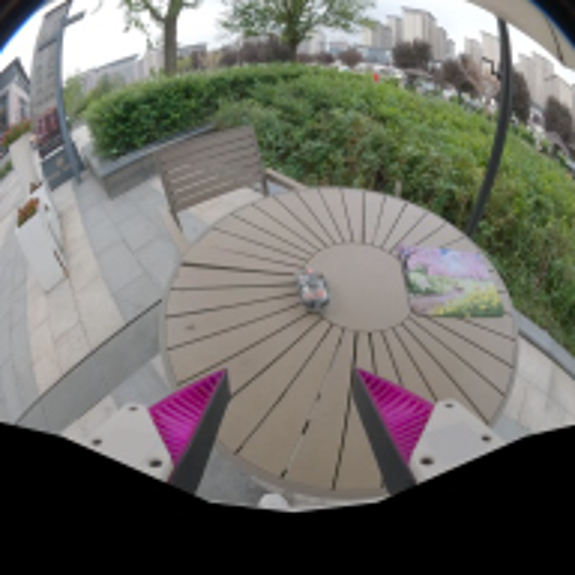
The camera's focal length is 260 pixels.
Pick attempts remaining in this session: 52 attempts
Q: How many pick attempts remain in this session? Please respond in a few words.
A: 52 attempts
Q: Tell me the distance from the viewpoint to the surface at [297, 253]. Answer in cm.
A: The depth of the surface at [297, 253] is 61.3cm.
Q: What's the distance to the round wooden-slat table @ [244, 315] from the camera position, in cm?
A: The camera sees the round wooden-slat table @ [244, 315] at a depth of 49.6cm.
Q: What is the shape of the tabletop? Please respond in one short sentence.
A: The tabletop is round.
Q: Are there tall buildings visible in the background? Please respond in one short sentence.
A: Yes, there are tall buildings visible in the background.
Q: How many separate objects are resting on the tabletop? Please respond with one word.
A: Two
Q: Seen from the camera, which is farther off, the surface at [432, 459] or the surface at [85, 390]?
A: In this photo, of the surface at [432, 459] and the surface at [85, 390], the more distant one is the surface at [85, 390].
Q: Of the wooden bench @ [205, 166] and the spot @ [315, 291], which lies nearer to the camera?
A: Between the spot @ [315, 291] and the wooden bench @ [205, 166], the nearer to the camera turns out to be the spot @ [315, 291].
